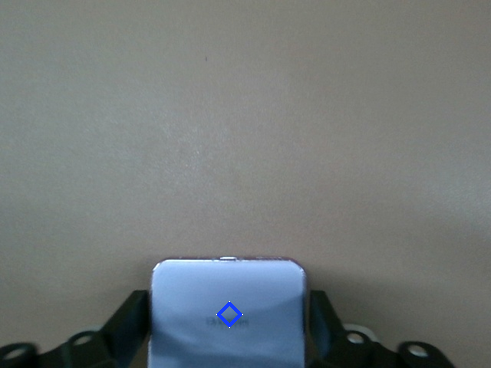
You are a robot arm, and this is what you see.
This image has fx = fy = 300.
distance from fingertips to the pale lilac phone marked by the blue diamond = 4.3 cm
